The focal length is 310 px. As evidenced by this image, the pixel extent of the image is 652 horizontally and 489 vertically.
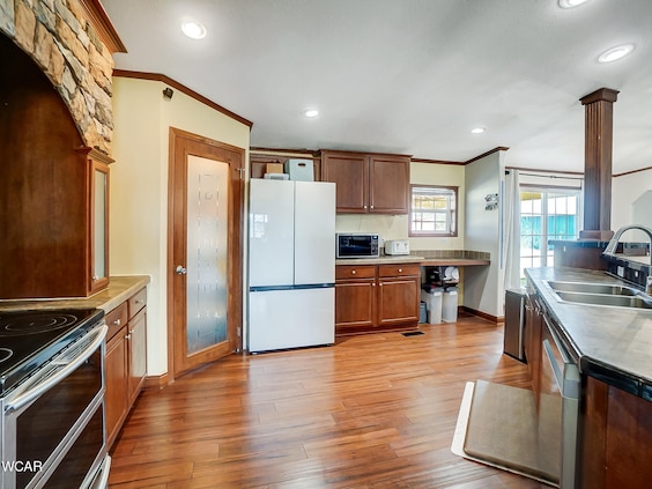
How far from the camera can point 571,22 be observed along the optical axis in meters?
1.74

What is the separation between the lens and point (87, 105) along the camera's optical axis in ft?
5.71

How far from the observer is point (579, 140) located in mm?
3830

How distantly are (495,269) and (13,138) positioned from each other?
4.96m

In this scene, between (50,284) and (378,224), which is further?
(378,224)

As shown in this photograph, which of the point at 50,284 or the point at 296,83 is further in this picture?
the point at 296,83

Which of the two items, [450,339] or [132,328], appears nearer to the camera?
[132,328]

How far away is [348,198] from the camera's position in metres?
4.20

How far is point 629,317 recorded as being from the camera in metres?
1.34

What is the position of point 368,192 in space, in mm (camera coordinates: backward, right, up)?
(-4279, 578, 713)

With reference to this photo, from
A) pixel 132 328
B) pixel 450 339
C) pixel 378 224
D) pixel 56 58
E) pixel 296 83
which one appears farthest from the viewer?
pixel 378 224

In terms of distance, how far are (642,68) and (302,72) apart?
2.43m

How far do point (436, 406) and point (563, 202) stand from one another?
16.1ft

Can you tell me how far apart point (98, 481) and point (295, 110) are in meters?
2.93

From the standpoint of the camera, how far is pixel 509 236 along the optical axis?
4.68 metres

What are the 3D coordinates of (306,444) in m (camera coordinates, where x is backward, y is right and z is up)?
(-1.86, -0.11, -1.19)

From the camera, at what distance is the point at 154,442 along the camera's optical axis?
6.11 feet

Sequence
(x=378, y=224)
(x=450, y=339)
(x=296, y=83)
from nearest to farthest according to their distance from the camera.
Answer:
(x=296, y=83)
(x=450, y=339)
(x=378, y=224)

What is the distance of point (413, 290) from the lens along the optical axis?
4.11 meters

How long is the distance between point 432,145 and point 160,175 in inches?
129

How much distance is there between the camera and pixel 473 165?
191 inches

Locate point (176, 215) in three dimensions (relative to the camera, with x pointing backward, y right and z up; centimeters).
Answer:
(-258, -124, 24)

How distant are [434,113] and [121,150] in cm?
277
